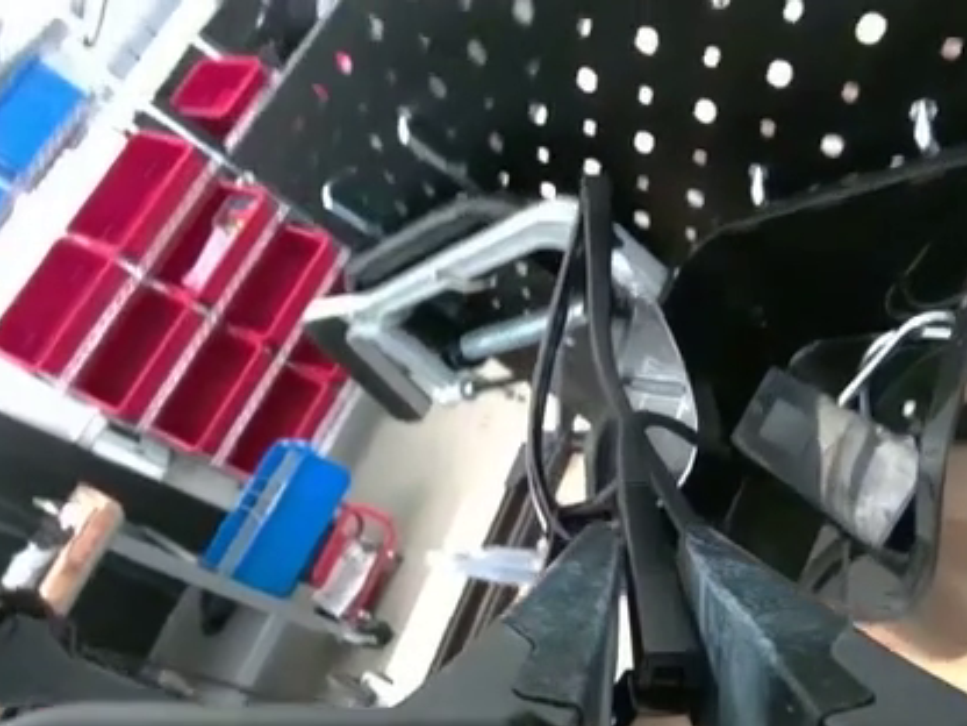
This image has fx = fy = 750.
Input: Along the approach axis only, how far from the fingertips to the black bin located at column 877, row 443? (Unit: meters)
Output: around 0.079 m
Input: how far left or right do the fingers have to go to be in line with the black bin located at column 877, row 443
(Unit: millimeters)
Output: right 64 mm
